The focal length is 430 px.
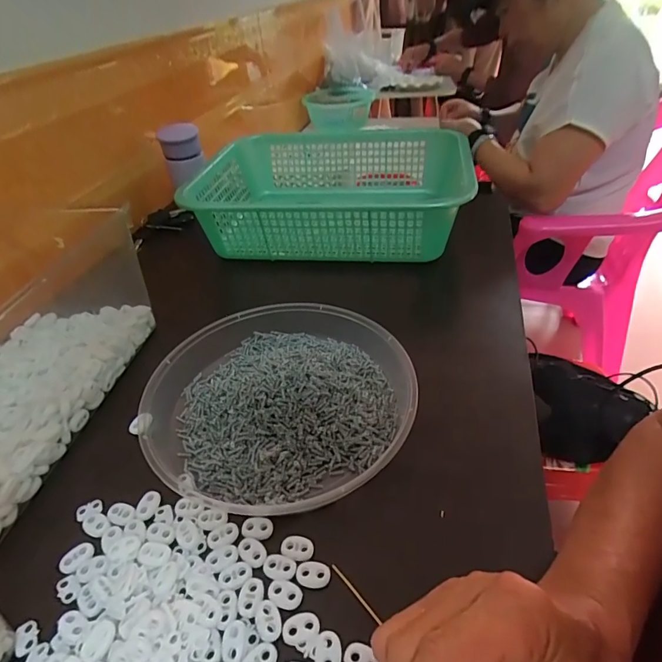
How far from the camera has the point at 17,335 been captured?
0.512m

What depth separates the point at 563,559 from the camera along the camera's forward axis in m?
0.262

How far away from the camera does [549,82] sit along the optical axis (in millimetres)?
960

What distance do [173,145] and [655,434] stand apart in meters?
0.764

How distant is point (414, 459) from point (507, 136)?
43.95 inches

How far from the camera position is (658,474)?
288mm

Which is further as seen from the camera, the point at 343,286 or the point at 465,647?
the point at 343,286

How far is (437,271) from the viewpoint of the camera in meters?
0.575

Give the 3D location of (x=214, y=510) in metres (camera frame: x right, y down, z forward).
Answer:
(-0.088, 0.134, 0.326)

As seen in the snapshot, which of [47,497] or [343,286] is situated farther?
[343,286]

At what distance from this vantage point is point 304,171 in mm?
801

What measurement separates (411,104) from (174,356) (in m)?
1.870

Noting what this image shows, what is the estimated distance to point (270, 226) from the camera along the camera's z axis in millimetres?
563

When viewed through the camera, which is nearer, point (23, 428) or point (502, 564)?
point (502, 564)

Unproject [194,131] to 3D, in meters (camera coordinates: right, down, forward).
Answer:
(-0.228, -0.333, 0.728)

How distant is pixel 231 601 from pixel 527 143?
3.560ft

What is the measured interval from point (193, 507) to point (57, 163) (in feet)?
1.801

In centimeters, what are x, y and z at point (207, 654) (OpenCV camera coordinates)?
(-7.4, 19.3, 25.9)

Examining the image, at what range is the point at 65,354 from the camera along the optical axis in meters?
0.446

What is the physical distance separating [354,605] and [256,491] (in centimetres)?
10.5

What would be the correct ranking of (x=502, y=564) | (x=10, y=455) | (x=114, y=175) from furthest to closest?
(x=114, y=175), (x=10, y=455), (x=502, y=564)

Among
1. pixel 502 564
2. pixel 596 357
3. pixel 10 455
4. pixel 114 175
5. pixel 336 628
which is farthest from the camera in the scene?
pixel 596 357

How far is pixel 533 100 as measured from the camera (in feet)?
3.360
